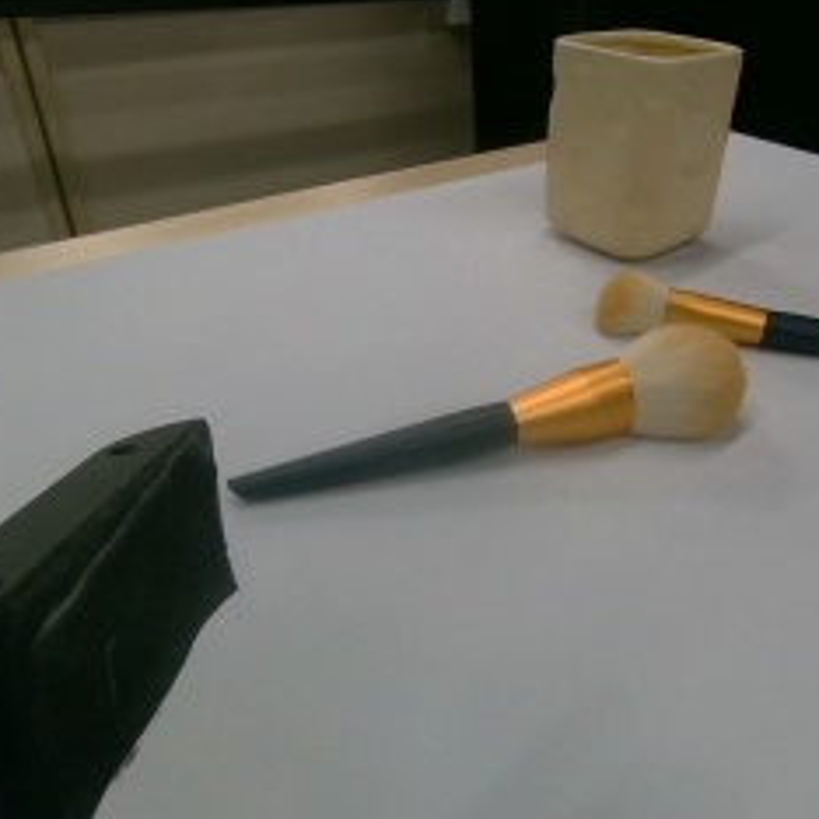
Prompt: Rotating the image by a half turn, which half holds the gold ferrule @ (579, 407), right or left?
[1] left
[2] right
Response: 1

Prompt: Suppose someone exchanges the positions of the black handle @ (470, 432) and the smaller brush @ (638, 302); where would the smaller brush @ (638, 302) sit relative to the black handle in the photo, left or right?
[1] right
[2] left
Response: 2

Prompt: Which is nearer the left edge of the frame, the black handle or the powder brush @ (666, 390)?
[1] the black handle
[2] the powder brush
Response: 1

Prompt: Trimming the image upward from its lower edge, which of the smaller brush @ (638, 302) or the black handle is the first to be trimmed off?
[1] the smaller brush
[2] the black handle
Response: 2

